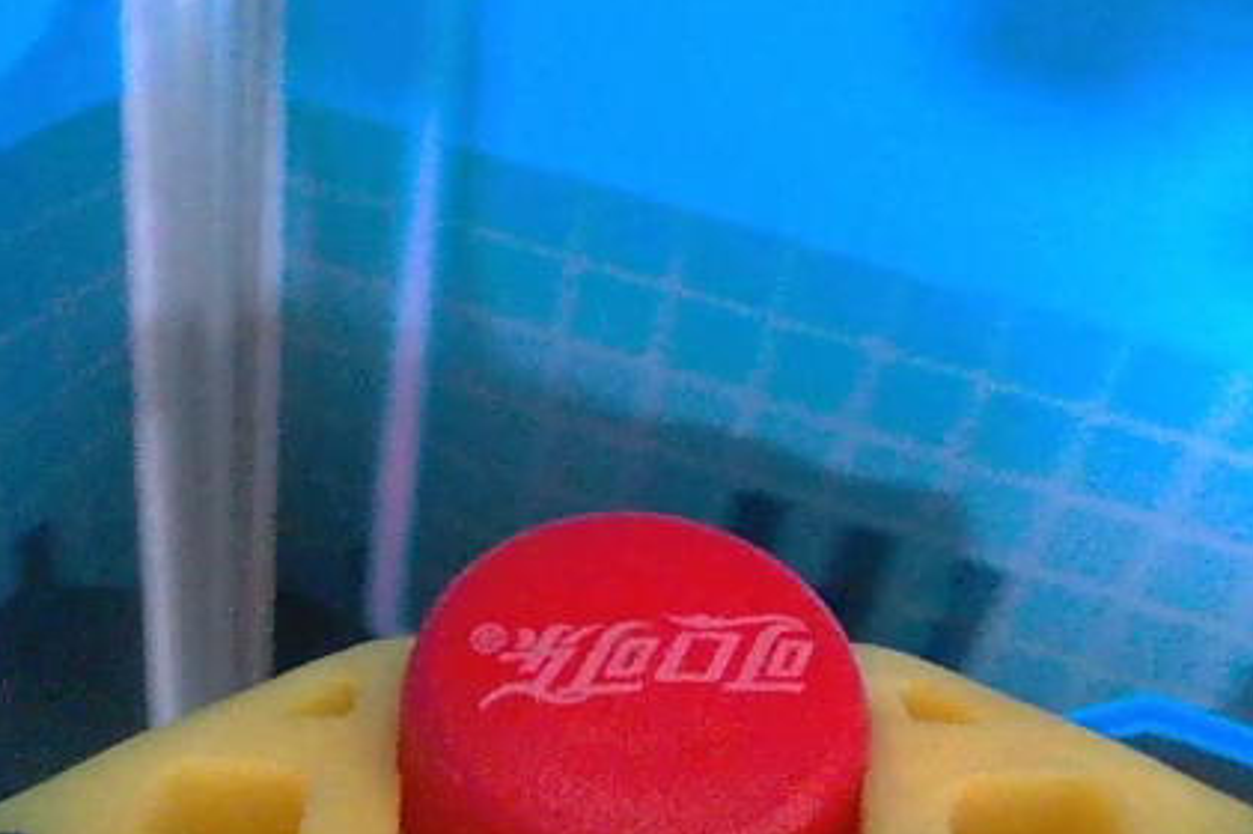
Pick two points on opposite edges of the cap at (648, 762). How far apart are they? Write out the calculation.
True size ≈ 3.1 cm
Edges: (400, 762), (864, 762)
Size in pixels = 864 - 400 = 464 px
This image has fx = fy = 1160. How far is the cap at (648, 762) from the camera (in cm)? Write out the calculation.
Distance = focal length × true size / size in pixels = 1160 × 3.1 / 464 = 7.8 cm
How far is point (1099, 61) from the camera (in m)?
0.343
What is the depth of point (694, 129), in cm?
38.9
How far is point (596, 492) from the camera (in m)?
0.468
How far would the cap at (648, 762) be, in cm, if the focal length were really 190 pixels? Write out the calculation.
Distance = focal length × true size / size in pixels = 190 × 3.1 / 464 = 1.3 cm
